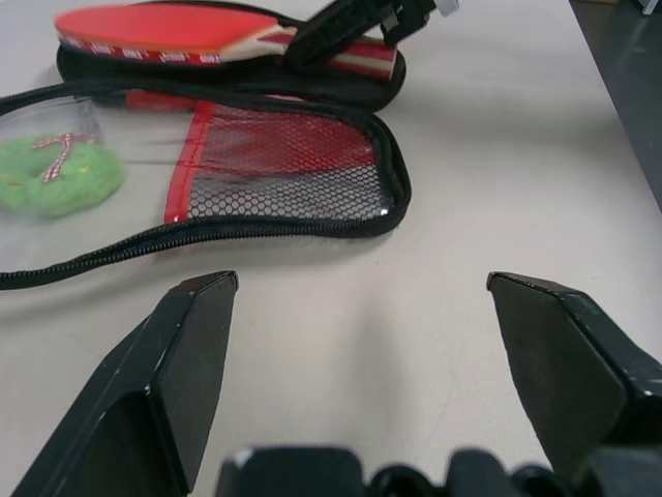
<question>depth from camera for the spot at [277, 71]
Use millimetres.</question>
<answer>Roughly 273 mm.</answer>
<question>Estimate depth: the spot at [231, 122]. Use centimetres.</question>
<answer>It's roughly 24.1 cm from the lens.</answer>
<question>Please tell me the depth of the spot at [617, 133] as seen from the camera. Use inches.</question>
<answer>About 9.9 in.</answer>
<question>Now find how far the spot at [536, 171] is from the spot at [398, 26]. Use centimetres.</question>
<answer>I'd say 12.1 cm.</answer>
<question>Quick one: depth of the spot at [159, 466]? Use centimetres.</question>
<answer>6.4 cm or so.</answer>
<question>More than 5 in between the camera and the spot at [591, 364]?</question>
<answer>No</answer>
